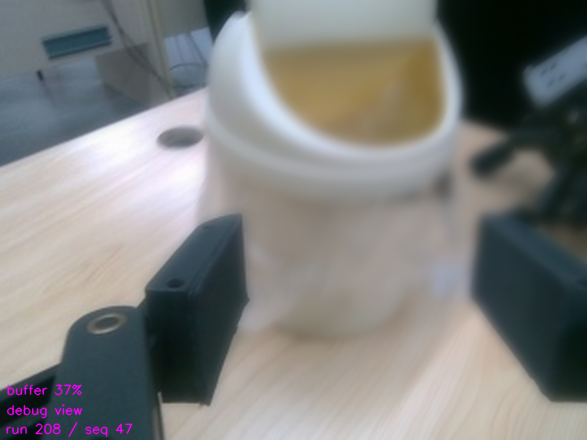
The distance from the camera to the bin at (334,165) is 16.5 centimetres.
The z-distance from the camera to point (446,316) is 26.9 centimetres.
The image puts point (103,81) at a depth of 190.1 centimetres.
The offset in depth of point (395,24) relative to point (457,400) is -5.8 centimetres.
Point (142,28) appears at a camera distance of 140.8 centimetres.
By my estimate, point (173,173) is 40.0 centimetres from the camera.
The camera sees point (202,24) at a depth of 155.8 centimetres.
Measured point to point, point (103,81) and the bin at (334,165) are 204.9 centimetres apart.
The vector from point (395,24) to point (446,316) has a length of 19.2 centimetres.
